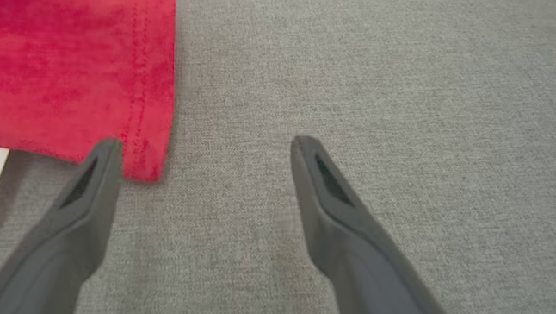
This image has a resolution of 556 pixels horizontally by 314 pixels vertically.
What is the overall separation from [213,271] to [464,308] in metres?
0.087

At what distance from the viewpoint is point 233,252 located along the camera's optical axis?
156 millimetres

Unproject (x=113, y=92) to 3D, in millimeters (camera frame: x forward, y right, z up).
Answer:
(163, -67, 26)

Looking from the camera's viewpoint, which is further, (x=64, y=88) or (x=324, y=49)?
(x=324, y=49)

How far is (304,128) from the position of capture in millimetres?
191

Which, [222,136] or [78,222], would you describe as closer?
[78,222]

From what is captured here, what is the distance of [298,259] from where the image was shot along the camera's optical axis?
0.516 feet

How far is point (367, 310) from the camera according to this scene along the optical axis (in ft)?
0.242

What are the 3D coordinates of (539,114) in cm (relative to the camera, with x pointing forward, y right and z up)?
(21.2, 12.2, 2.0)

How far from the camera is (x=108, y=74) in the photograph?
16.4 centimetres

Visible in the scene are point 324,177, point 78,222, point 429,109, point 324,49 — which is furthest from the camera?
point 324,49

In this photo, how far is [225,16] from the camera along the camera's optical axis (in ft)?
0.785

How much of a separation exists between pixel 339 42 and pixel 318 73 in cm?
2.9

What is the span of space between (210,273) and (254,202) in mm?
33

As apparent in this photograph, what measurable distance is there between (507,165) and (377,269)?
138 mm

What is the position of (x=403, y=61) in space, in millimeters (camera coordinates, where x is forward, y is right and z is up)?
(226, 64, 50)

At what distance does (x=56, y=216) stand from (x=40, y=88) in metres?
0.101

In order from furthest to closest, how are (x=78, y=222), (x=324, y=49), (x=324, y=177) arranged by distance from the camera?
1. (x=324, y=49)
2. (x=324, y=177)
3. (x=78, y=222)

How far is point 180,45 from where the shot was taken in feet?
0.721

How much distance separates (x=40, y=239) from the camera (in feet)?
0.243

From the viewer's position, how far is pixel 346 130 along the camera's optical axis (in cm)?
19.3

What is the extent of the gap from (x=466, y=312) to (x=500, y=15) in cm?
19.3
